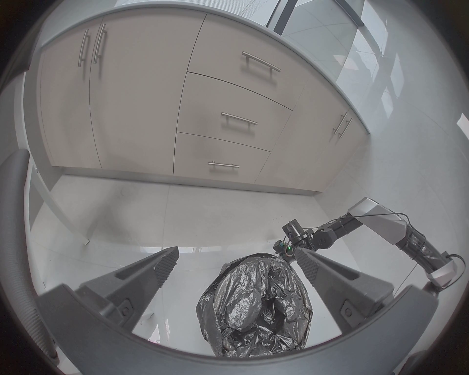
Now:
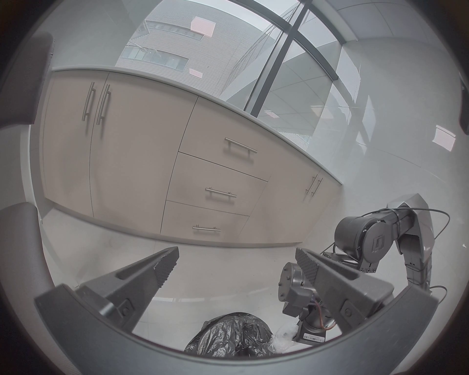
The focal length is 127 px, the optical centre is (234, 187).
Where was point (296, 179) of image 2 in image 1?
[323, 113]
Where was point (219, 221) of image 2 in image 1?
[238, 156]
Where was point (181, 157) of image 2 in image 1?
[191, 77]
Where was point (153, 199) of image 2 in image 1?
[162, 133]
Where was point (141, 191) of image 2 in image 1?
[147, 125]
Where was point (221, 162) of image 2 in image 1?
[239, 83]
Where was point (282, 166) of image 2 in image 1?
[308, 95]
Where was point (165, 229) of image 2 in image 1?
[179, 169]
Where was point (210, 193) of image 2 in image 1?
[226, 121]
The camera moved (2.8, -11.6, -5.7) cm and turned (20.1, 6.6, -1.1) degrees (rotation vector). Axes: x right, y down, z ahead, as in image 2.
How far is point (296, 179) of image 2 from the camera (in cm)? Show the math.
Same point in image 1: (323, 113)
Lens distortion: too large to triangulate
Depth ≈ 71.0 cm
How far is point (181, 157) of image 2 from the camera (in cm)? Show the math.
Same point in image 1: (191, 77)
Lens distortion: too large to triangulate
Depth ≈ 47.1 cm
